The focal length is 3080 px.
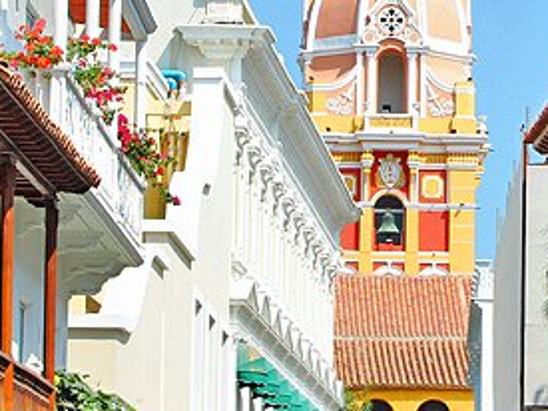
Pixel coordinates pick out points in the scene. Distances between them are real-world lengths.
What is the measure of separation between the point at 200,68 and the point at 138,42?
12.7 meters

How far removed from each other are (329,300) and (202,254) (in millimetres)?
27568

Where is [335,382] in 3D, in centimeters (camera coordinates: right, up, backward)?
(146, -416, -7282)

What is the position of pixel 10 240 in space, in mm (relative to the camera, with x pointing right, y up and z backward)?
(-2011, -266, -23773)

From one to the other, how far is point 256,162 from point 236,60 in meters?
3.65

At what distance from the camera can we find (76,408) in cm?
2741

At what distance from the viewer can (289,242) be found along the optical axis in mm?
62443

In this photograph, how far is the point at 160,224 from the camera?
42027 mm

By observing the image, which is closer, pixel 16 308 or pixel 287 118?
pixel 16 308

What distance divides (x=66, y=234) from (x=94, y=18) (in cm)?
232

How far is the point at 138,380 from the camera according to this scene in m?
42.0

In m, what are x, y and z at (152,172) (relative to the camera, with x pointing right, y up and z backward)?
(-1.27, 0.34, -32.39)

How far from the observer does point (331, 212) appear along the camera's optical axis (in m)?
72.3

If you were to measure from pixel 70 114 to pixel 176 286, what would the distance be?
16.9 m

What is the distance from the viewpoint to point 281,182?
195 feet

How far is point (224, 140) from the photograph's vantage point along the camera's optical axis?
48.7m

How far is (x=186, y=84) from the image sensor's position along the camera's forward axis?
160ft

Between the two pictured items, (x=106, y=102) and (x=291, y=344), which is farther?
(x=291, y=344)

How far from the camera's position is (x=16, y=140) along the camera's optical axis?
2325cm

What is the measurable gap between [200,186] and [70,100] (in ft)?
61.2
